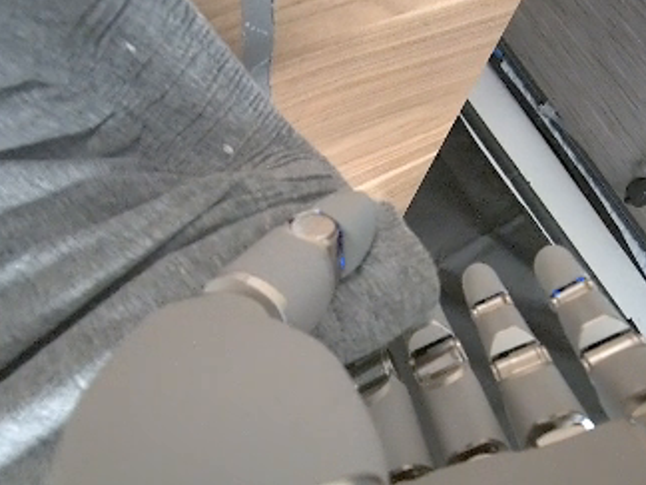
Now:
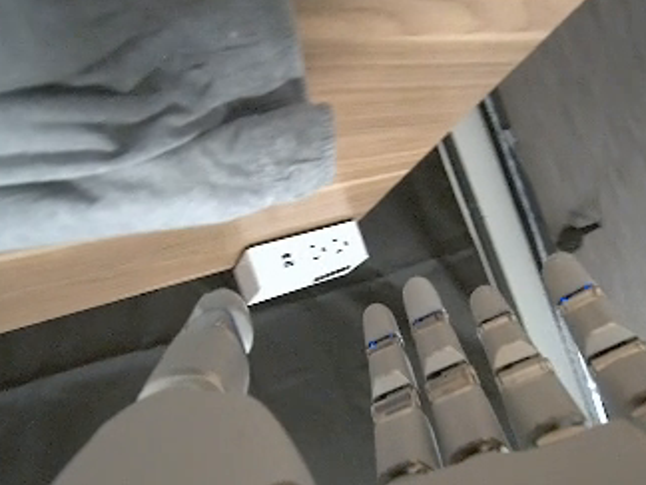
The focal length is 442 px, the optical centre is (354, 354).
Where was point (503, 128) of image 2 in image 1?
[537, 101]
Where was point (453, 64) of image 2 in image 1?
[448, 31]
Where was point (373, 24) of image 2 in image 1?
[363, 13]
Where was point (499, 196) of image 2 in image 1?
[549, 169]
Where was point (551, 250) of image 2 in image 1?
[619, 207]
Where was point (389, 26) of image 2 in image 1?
[377, 11]
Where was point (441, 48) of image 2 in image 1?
[432, 18]
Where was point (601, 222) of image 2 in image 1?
out of view
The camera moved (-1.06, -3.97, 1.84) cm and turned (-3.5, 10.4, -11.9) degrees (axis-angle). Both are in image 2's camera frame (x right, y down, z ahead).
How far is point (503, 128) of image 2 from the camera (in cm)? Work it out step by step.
Match in image 1: (537, 101)
Lens distortion: small, but non-square pixels can throw off triangulation
Depth ~ 158.7 cm
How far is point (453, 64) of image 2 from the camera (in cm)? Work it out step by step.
Match in image 1: (448, 31)
Lens distortion: small, but non-square pixels can throw off triangulation
Depth ~ 28.2 cm
